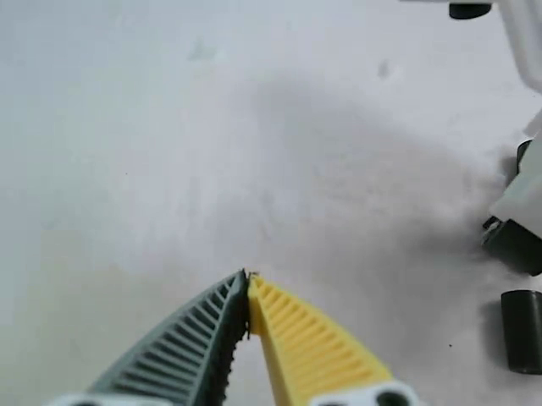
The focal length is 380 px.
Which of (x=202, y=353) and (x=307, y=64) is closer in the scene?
(x=202, y=353)

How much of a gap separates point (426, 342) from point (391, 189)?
92 millimetres

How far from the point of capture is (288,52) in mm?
319

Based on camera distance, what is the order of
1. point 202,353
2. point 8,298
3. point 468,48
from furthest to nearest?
1. point 468,48
2. point 8,298
3. point 202,353

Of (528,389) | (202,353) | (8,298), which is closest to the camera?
(202,353)

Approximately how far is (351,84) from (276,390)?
9.91 inches

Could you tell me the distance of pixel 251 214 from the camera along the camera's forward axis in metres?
0.245

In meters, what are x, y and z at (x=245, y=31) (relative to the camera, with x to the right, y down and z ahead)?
(-0.024, -0.151, 0.333)

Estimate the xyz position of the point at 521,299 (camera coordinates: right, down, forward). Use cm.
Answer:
(12.0, 4.5, 18.4)

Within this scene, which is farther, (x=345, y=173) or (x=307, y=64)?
(x=307, y=64)

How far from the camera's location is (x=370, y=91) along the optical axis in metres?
0.290

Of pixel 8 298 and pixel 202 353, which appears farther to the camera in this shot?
pixel 8 298

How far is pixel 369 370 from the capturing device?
8.8 centimetres

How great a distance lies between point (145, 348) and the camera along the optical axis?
0.303ft

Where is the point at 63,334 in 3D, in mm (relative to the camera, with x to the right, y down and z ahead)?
(-123, 76, 225)

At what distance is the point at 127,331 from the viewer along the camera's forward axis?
0.220 m

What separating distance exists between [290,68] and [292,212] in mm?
134

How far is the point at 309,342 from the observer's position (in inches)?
3.90

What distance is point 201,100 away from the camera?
298 mm

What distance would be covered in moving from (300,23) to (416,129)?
5.80 inches

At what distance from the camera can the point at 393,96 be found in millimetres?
286

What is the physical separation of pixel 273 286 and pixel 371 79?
0.225 m

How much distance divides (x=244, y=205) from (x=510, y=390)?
17.3 cm
